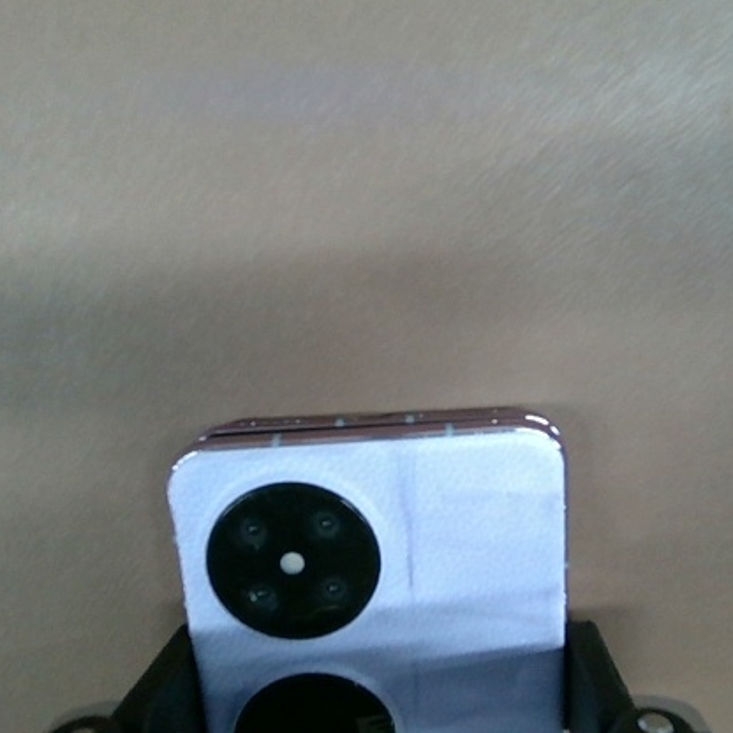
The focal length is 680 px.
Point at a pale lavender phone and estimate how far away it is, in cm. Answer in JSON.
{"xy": [377, 568], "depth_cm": 12.2}
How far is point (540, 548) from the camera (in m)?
0.124
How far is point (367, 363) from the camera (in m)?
0.130
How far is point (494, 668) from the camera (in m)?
0.130
